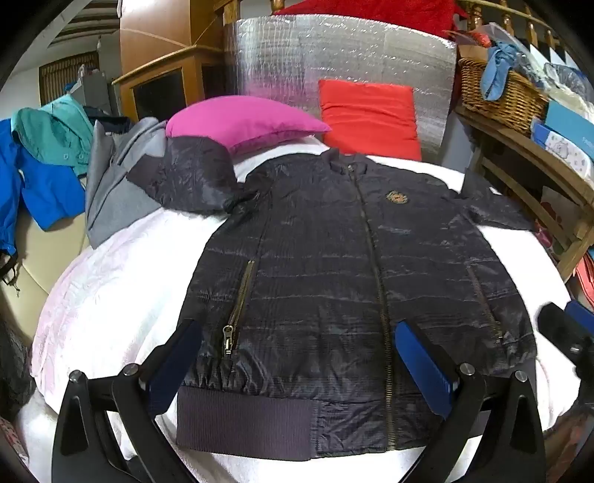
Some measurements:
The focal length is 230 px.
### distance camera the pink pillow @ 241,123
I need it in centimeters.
42.3

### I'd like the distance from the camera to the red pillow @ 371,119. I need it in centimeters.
69.6

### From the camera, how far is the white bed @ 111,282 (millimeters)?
265

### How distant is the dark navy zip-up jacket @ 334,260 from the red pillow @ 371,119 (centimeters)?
70.0

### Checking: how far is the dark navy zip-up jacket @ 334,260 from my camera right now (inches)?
10.6

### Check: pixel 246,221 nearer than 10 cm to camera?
nope

